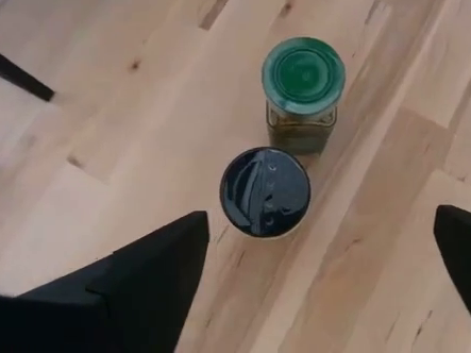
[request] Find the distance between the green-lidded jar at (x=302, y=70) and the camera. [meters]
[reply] around 0.183 m
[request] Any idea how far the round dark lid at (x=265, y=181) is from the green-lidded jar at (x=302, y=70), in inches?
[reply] around 2.5 in
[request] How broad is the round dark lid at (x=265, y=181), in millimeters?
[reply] around 43 mm
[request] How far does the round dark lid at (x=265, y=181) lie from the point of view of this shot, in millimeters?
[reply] around 167 mm
